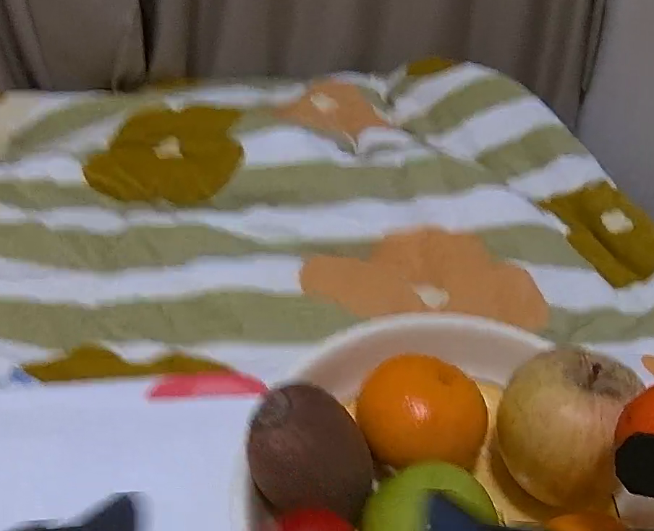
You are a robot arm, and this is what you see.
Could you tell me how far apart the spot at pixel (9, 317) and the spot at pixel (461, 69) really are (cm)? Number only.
89.5
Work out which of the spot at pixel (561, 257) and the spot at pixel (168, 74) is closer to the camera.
spot at pixel (561, 257)
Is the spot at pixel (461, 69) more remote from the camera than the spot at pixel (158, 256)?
yes
